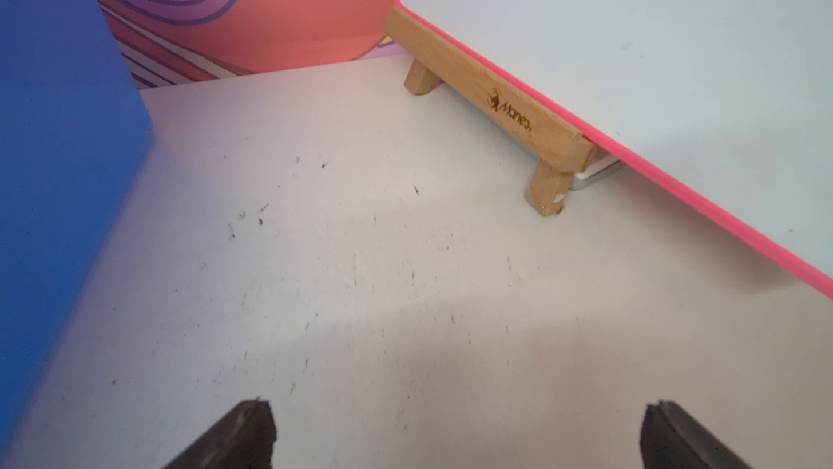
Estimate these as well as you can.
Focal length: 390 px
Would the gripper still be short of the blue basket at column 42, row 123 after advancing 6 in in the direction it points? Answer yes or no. no
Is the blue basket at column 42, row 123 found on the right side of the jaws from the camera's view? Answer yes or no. no
